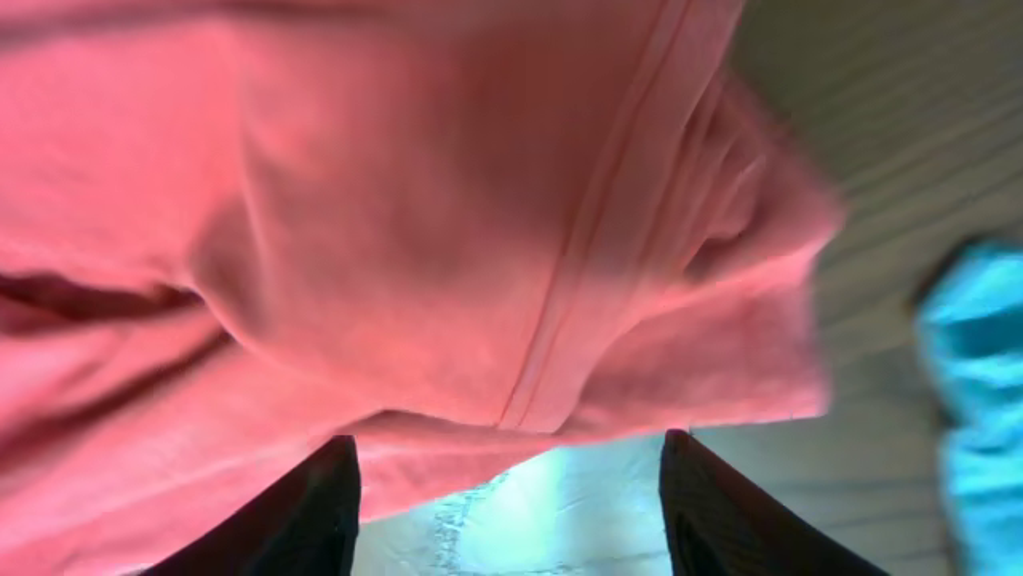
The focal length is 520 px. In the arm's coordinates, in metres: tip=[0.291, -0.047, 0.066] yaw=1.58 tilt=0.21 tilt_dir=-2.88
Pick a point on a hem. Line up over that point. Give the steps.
Hem: at (563, 332)
Spot straight below the gripper: (518, 351)
Offset right in the picture ≈ 0.013 m
Offset up in the picture ≈ 0.007 m
Picture right, in the arm's axes = (cos(yaw), sin(yaw)) = (cos(1.58), sin(1.58)) = (-0.009, 1.000)
Picture up, in the arm's axes = (-sin(yaw), cos(yaw)) = (-1.000, -0.009)
Move = offset right × picture right + offset up × picture up = 0.013 × (-0.009, 1.000) + 0.007 × (-1.000, -0.009) = (-0.007, 0.013) m
Goal = tip + move = (0.291, -0.047) + (-0.007, 0.013) = (0.284, -0.034) m
Distance to move = √((-0.007)² + 0.013²) = 0.015 m
Lined up before the move (within 0.02 m)? 0.015 < 0.02, so yes
